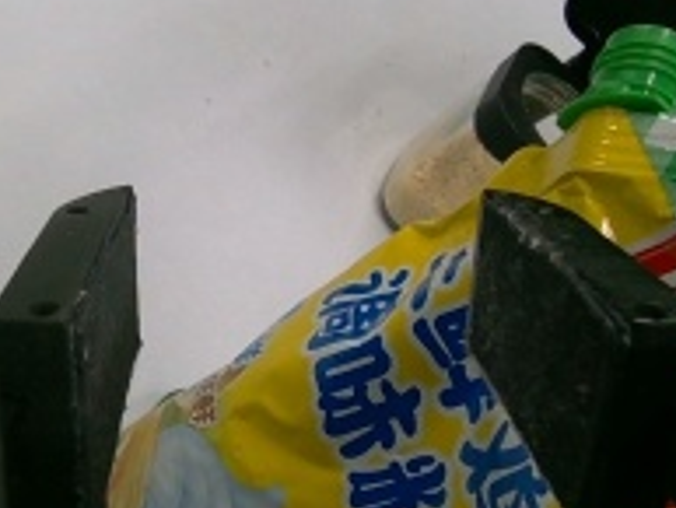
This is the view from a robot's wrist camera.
Out of point <485, 362> and point <404, 57>, which is closer in?

Going with point <485, 362>.

Locate a green cap and estimate the distance from the camera (inches).

<632, 64>, 5.6 inches

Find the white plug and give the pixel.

I can't find the white plug in this picture.

